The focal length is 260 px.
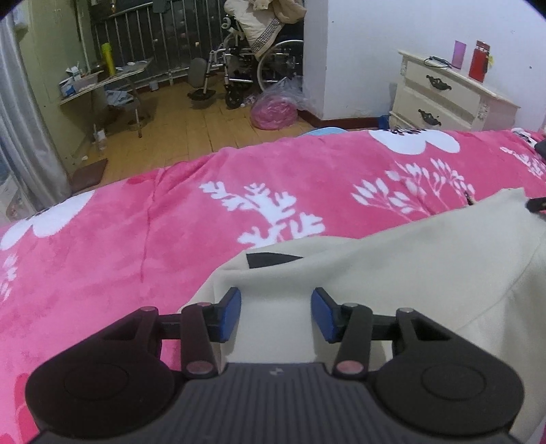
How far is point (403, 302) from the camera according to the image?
150 millimetres

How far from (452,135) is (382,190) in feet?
0.975

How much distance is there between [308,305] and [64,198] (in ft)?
4.861

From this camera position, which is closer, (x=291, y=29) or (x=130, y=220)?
(x=130, y=220)

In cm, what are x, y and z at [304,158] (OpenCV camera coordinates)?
(3.7, -9.1, 29.9)

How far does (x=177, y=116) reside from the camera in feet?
5.371

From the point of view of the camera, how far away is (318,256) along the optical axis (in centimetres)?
15.6

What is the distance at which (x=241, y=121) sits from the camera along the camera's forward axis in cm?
150.3

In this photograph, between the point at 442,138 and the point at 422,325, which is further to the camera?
the point at 442,138

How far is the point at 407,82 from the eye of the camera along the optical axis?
100.7 centimetres

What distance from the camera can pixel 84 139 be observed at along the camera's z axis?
53.44 inches

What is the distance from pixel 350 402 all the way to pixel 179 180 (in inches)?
10.91

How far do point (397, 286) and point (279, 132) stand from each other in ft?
4.481

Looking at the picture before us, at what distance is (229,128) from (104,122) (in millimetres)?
1236

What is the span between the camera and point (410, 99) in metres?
1.037

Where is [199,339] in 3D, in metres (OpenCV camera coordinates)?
(-0.024, 0.034, 0.074)

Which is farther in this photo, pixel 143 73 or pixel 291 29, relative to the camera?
pixel 143 73

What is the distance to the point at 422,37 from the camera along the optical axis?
970 mm

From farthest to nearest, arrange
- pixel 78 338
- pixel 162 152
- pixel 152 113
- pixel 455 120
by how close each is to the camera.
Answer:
pixel 152 113 > pixel 162 152 > pixel 455 120 > pixel 78 338

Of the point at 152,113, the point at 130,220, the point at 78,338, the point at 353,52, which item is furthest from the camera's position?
the point at 152,113

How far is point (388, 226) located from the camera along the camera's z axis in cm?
22.7

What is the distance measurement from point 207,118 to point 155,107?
70.4cm

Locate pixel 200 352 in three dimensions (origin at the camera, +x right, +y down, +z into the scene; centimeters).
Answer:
(-2.2, 3.5, 6.7)
